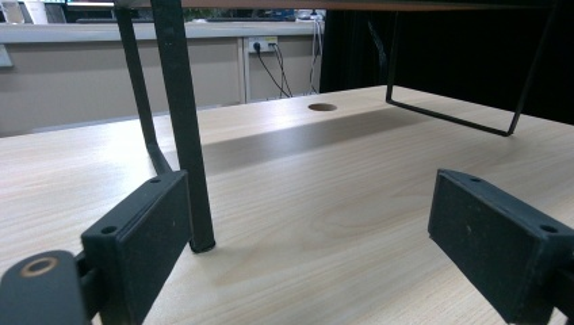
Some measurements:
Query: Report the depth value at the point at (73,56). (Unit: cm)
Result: Approximately 119.5 centimeters.
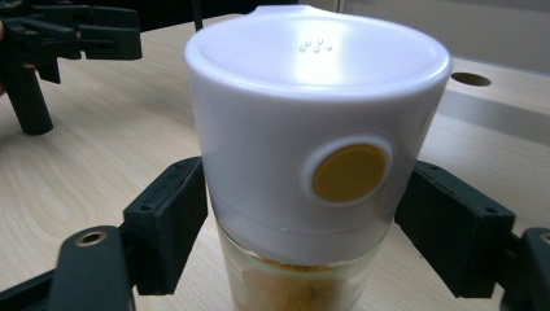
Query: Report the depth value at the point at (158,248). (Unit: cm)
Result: Approximately 6.9 centimeters.
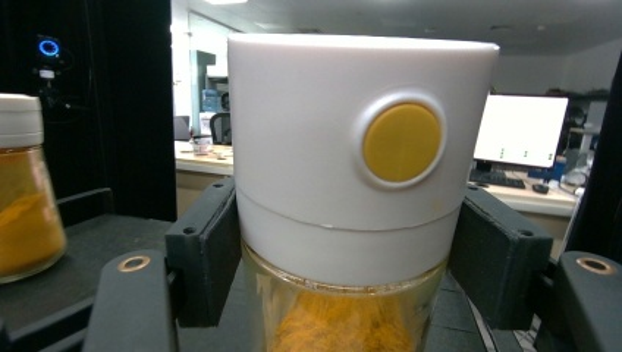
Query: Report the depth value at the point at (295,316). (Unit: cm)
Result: Approximately 7.5 centimeters.
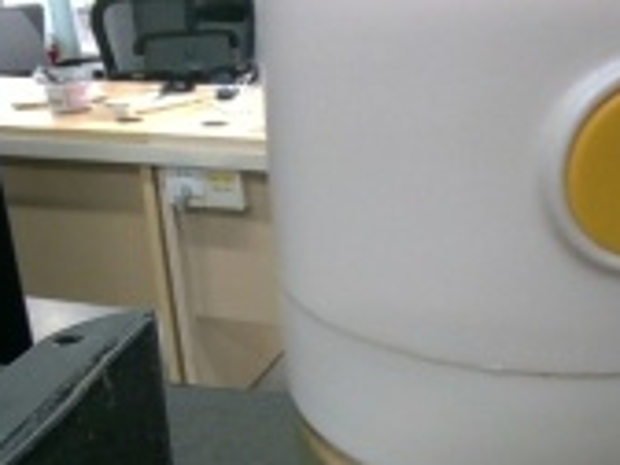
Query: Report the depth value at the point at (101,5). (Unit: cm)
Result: Approximately 249.3 centimeters.
